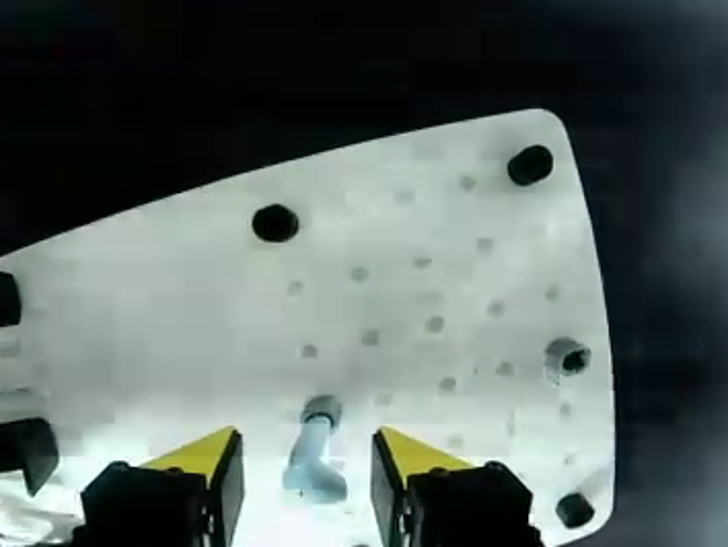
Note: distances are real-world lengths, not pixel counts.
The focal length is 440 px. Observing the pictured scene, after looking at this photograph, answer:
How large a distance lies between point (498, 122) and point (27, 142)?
190mm

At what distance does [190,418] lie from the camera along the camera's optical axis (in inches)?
5.30

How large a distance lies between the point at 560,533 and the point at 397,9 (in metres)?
0.20

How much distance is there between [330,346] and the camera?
0.438 feet

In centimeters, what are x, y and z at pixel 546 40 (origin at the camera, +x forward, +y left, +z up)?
(13.7, -7.1, 8.7)

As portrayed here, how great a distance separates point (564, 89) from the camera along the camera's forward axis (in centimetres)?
13.7

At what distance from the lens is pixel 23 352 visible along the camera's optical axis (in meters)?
0.14

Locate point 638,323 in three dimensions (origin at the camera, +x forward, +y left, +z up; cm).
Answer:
(13.8, -10.2, -1.8)

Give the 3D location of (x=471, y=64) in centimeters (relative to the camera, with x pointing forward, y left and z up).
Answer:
(13.8, -3.9, 7.3)

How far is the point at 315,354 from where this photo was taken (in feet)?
0.44

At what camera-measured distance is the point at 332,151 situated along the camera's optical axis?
0.13 metres

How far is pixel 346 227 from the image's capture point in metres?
0.13

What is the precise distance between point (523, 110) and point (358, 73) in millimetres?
59

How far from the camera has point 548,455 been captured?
0.435 feet

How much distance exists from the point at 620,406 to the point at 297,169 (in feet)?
0.47

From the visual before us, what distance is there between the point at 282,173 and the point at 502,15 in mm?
103

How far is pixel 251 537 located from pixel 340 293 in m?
0.10

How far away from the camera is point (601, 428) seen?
0.13 m
